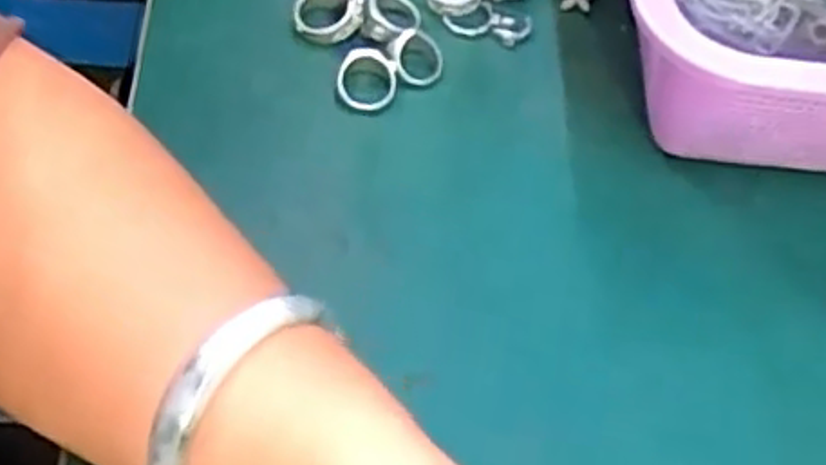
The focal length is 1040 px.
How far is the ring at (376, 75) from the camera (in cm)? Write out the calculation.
Edges: (366, 46), (366, 113)
Real span ≈ 2.6 cm
Span in pixels = 113 - 46 = 67 px
Depth = focal length · real span / span in pixels = 1040 · 2.6 / 67 = 40.4 cm
